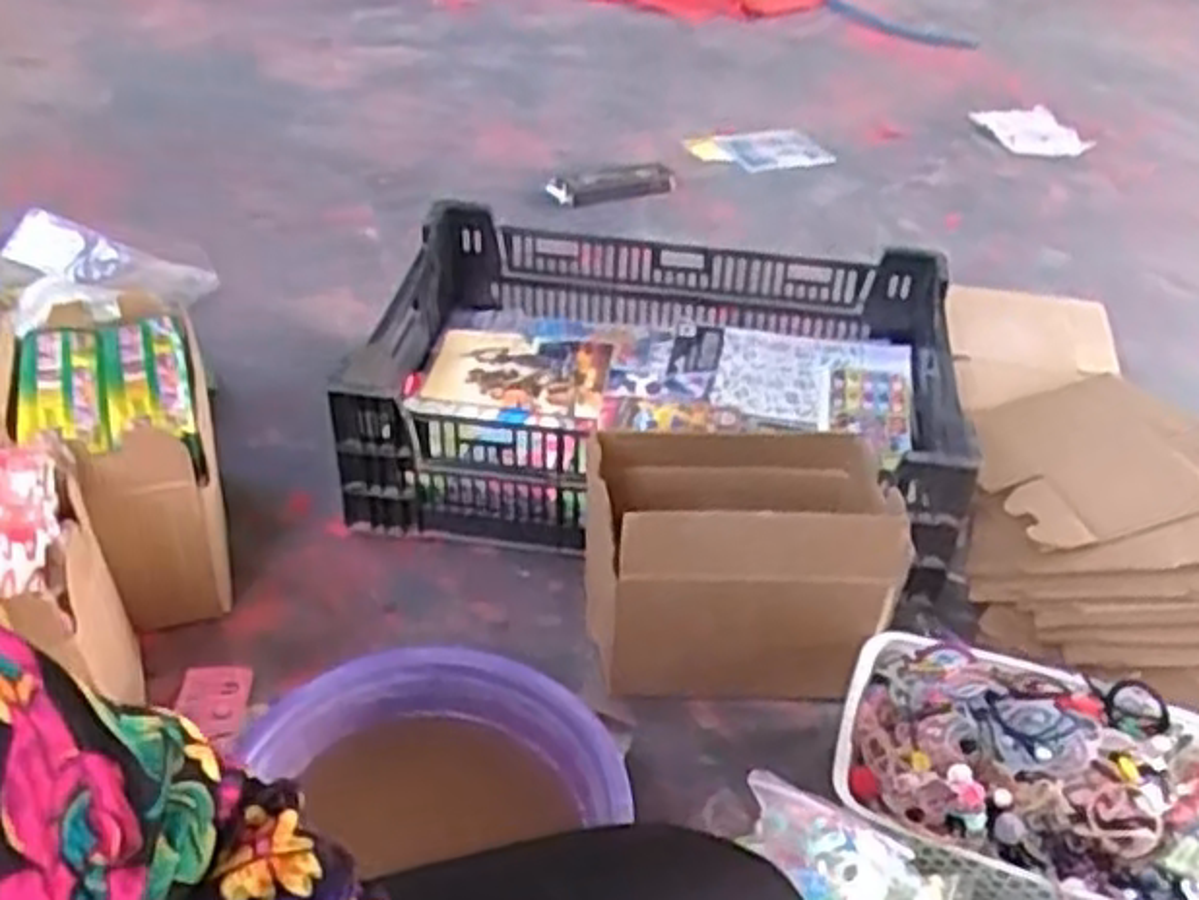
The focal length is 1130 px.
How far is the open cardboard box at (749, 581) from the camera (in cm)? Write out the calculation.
Edges: (585, 557), (915, 557)
Actual span ≈ 28.4 cm
Apparent span = 915 - 585 = 330 px
Depth = focal length × actual span / apparent span = 1130 × 28.4 / 330 = 97.2 cm
